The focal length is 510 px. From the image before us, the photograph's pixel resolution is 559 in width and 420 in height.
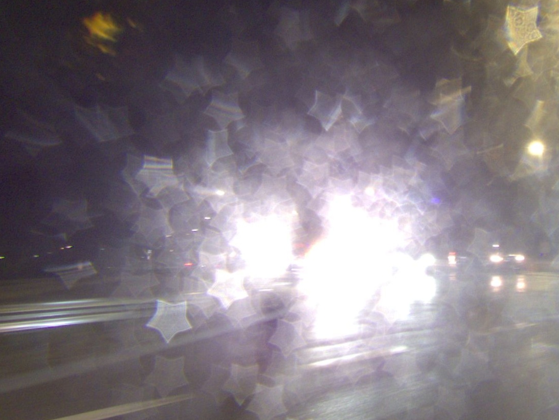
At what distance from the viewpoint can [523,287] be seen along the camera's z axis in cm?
1377

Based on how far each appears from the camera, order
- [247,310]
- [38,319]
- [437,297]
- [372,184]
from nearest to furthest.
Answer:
[38,319] < [247,310] < [437,297] < [372,184]

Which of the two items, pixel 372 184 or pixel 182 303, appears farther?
pixel 372 184

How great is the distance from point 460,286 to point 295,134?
23.2 feet

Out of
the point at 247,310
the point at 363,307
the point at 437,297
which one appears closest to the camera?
the point at 247,310

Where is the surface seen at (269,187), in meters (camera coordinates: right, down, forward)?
(-0.26, -0.70, 16.78)

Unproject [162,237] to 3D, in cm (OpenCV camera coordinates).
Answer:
(-1712, 395, 7883)

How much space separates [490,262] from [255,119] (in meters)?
12.5

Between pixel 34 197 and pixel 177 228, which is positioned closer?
pixel 34 197

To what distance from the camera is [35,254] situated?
271 feet

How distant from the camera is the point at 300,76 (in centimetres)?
214

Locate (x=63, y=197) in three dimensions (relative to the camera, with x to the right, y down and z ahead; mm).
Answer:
(-27590, -1400, 69737)

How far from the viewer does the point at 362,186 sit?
78.5 m

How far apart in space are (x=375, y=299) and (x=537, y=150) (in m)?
37.1

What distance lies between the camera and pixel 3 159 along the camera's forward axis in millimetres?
69174

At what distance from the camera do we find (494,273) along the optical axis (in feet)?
65.6

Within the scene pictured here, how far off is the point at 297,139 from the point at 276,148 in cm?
76

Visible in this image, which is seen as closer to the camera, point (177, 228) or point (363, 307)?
point (363, 307)

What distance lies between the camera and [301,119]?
662 inches

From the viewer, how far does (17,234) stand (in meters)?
60.0

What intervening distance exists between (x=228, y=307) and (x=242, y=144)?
28.5ft

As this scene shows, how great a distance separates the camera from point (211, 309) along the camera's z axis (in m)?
8.69

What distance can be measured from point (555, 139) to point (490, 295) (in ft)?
122
